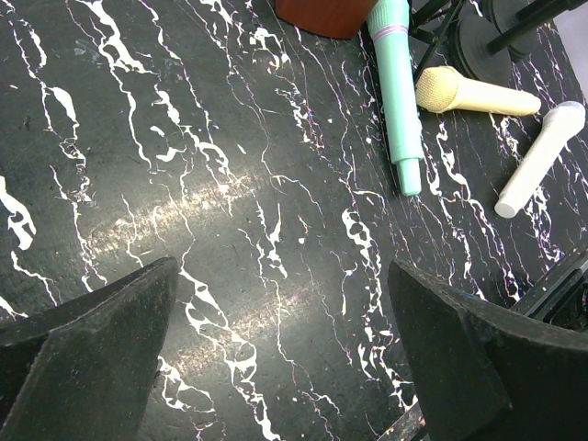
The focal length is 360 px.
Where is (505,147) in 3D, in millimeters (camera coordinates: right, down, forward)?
(299, -104, 488)

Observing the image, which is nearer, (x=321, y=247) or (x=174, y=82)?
(x=174, y=82)

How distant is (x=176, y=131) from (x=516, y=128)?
1.555 feet

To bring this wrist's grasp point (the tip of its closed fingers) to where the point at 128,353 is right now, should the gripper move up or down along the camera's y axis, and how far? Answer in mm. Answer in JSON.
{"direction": "down", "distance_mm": 19}

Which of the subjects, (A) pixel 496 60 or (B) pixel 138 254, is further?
(A) pixel 496 60

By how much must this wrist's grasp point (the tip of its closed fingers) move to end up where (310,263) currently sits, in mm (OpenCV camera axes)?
(22, 17, 174)

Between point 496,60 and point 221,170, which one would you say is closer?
point 221,170

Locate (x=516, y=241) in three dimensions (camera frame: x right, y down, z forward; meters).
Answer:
(0.301, 0.023, 0.467)

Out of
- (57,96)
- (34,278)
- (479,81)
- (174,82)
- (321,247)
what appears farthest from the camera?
(479,81)

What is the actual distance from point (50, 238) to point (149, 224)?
63mm

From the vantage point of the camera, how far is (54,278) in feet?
0.771

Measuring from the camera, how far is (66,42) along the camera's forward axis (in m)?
0.260

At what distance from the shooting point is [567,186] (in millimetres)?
545

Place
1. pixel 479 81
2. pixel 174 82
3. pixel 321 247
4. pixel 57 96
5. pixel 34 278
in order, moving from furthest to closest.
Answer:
1. pixel 479 81
2. pixel 321 247
3. pixel 174 82
4. pixel 57 96
5. pixel 34 278

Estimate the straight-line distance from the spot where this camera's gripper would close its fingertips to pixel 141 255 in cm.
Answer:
15.3

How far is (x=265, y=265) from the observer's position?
30.4 centimetres

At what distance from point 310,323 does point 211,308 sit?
0.291ft

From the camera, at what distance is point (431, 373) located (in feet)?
0.352

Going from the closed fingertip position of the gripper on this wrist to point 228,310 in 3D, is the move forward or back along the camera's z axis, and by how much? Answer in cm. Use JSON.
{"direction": "forward", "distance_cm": 13.4}

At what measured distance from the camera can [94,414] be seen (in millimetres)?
85

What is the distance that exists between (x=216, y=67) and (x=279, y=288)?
199mm

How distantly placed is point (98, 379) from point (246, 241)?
0.214 meters

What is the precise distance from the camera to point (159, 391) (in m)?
0.253

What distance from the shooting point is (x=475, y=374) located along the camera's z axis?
8.3 centimetres

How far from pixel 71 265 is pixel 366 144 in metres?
0.286

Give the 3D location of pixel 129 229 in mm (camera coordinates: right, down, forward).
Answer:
(-115, 4, 260)

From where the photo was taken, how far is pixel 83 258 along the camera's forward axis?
24.4cm
